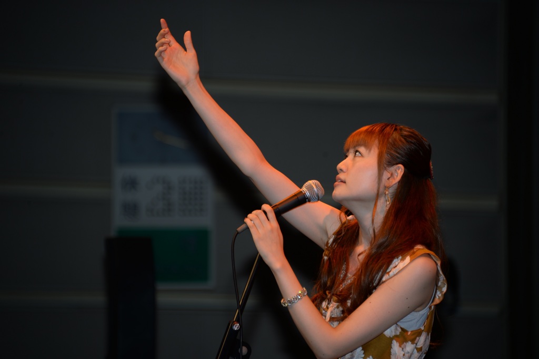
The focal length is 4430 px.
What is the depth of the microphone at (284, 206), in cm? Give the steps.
Edge pixels: (238, 233), (317, 180)
True size parallel to the image plane ≈ 22.1 cm
Size in pixels = sqrt((317 - 238)^2 + (233 - 180)^2) = 95 px
Depth = focal length * true size / size in pixels = 4430 * 22.1 / 95 = 1030.6 cm
